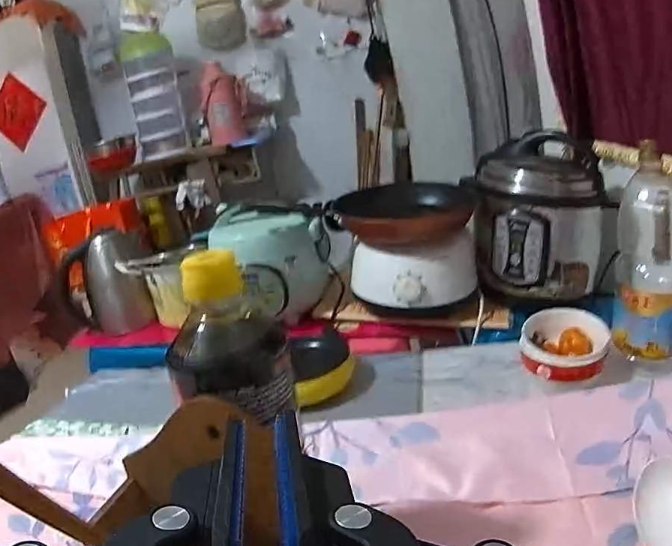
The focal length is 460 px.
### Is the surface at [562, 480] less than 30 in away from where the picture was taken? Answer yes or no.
Yes.

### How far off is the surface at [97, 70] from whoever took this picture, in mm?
Approx. 2099 mm.

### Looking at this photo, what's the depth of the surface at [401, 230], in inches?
Approx. 27.7 in.

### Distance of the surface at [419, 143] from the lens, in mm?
Approx. 2047 mm.

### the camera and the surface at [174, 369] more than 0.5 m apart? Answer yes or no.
No.

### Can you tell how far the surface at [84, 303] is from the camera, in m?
Approx. 0.925 m.

